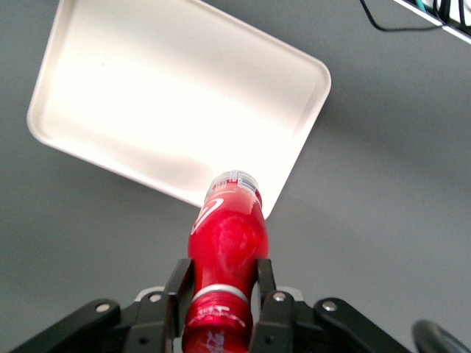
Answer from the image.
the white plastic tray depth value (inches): 15.8
